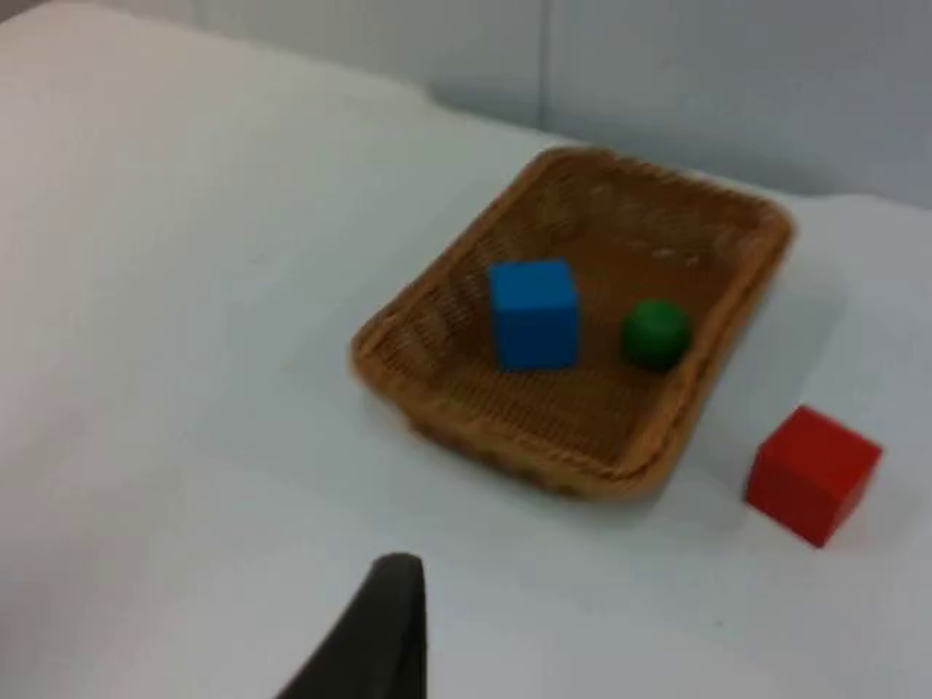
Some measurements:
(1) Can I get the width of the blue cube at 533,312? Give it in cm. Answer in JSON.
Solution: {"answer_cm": 5.2}
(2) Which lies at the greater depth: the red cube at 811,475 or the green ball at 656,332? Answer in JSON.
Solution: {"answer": "green ball"}
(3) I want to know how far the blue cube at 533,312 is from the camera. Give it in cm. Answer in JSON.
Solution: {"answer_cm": 53.0}
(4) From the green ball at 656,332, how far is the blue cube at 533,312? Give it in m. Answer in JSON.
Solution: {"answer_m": 0.080}
